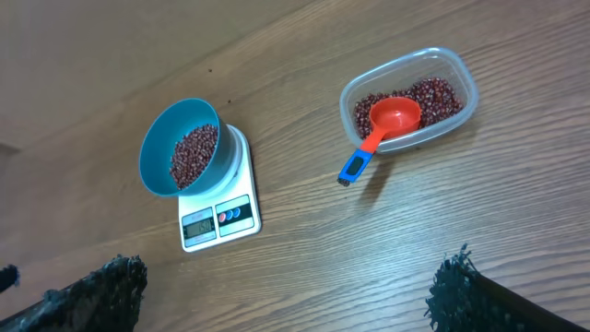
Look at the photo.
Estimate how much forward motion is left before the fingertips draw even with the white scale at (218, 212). 35.1 cm
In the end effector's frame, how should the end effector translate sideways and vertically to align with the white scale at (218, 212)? 12.8 cm left, then 21.0 cm down
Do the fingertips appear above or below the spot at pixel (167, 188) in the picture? below
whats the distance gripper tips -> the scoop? 35.8 cm
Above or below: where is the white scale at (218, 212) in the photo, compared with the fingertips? above
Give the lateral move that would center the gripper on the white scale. 12.8 cm left
